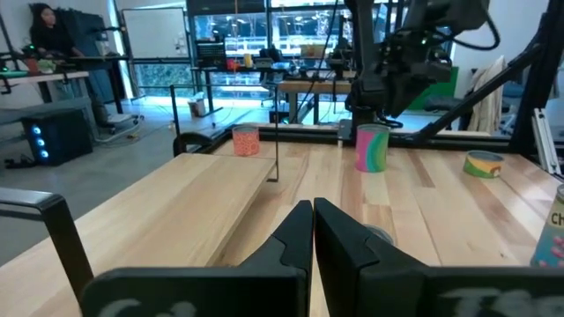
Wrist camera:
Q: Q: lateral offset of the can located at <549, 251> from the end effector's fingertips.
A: Right 27.6 centimeters
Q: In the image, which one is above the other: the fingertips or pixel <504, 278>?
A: The fingertips
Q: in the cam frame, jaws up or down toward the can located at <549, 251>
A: Down
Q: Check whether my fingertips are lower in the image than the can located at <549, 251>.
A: No
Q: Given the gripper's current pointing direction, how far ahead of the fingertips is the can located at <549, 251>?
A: ~15.9 centimeters
